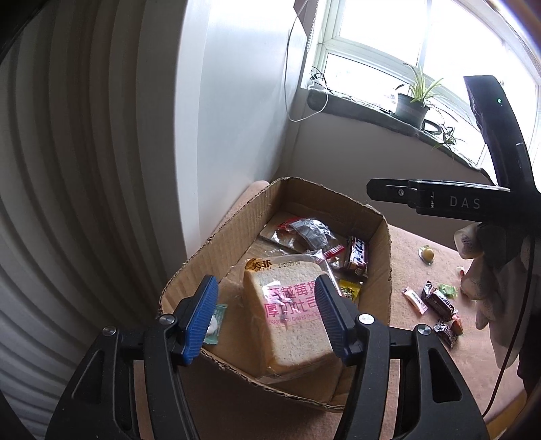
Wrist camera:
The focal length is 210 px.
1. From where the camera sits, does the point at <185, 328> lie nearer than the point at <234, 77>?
Yes
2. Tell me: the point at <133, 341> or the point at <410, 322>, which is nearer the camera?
The point at <133, 341>, it seems.
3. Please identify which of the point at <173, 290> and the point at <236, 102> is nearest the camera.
Looks like the point at <173, 290>.
